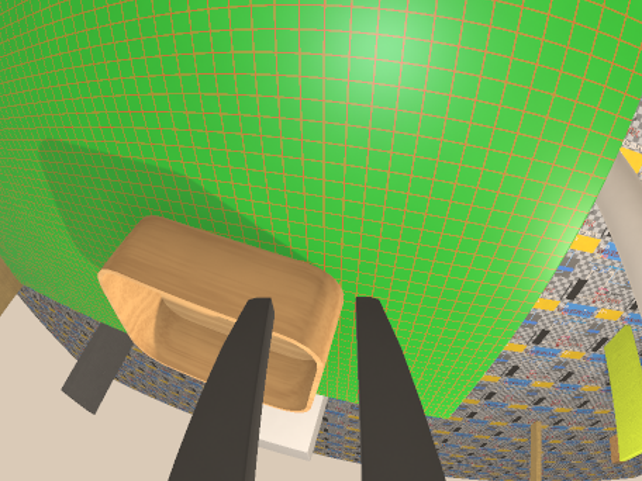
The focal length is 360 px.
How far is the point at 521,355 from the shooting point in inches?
61.12

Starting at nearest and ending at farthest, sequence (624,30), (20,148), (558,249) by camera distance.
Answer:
(624,30), (558,249), (20,148)

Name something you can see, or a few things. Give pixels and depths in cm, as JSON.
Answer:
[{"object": "bin", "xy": [221, 291], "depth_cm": 21.8}]

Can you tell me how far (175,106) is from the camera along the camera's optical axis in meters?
0.184

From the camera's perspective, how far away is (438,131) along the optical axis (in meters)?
0.155

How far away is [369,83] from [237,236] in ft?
0.462

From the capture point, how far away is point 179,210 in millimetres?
243

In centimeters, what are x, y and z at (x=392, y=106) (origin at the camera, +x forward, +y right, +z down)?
(15.4, 3.1, -6.1)

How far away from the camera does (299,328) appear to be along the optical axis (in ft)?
0.687

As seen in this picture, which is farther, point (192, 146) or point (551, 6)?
point (192, 146)

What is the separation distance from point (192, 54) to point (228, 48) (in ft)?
0.073

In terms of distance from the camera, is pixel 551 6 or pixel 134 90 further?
pixel 134 90

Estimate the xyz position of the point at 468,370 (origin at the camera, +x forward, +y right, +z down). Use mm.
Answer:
(286, 128, 115)

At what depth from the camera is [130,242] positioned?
23.5 cm

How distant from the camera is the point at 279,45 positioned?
0.483 ft

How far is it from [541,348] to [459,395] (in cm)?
152.3

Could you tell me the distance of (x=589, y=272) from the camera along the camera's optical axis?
3.615ft

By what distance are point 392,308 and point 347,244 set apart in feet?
0.218
